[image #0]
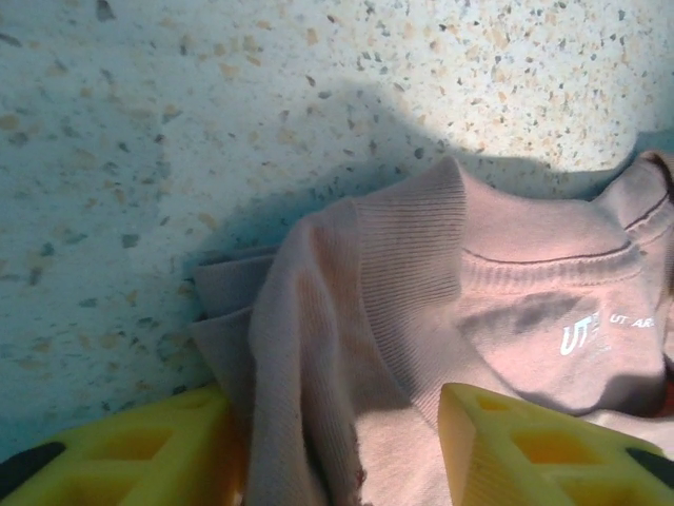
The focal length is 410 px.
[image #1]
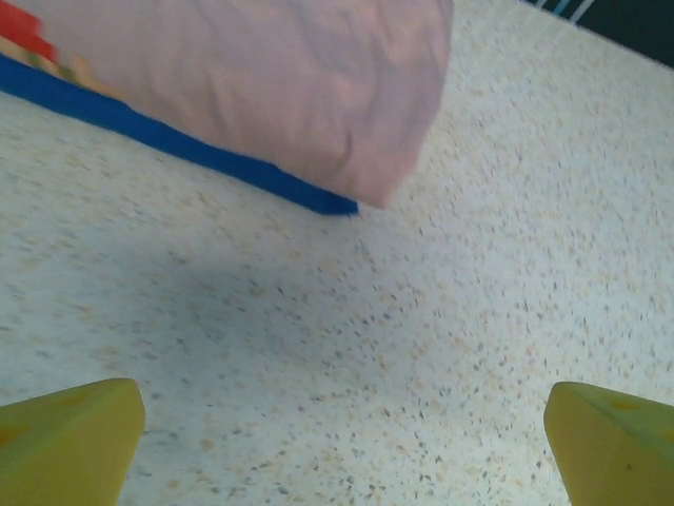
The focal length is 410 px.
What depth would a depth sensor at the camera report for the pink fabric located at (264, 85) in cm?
about 17.2 centimeters

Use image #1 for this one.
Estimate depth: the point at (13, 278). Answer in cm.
about 17.3 centimeters

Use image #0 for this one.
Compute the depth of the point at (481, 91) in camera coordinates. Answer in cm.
about 11.9 centimeters

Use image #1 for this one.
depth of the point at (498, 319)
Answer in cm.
about 22.5 centimeters

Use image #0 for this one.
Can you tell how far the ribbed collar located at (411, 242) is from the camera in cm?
about 9.0 centimeters

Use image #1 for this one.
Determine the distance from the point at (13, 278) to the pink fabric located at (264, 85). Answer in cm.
about 13.5 centimeters

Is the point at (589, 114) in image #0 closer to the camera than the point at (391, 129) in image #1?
yes

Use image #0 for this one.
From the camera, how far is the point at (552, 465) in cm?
about 6.0 centimeters

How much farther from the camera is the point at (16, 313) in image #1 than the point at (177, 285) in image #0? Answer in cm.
8.5 centimeters

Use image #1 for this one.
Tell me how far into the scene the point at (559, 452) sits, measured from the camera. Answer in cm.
about 8.9 centimeters

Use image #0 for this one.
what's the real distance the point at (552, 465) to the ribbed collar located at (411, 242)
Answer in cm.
about 4.8 centimeters

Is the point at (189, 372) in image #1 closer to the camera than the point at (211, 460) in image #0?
no

